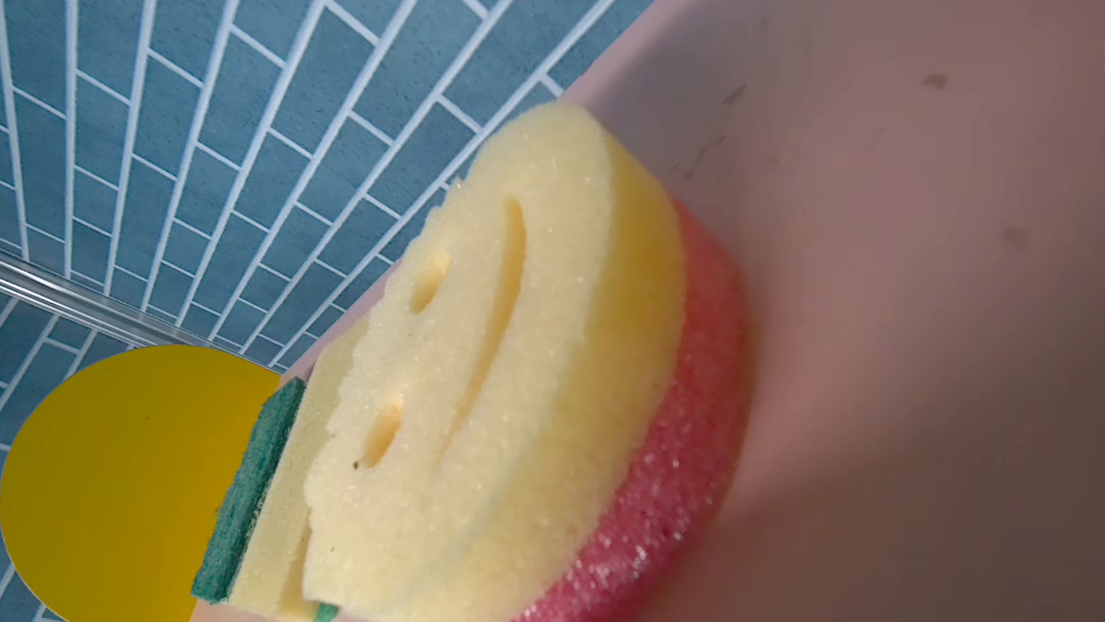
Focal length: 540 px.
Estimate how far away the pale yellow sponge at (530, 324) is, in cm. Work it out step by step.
Real size ≈ 8.7 cm
Edges: (387, 621), (618, 145)
Size in pixels = √((618 − 387)² + (621 − 145)²) = 529 px
Distance from the camera = focal length × real size / size in pixels = 540 × 8.7 / 529 = 8.9 cm
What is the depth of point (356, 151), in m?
0.426
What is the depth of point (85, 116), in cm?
43.7
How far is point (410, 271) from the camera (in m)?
0.147
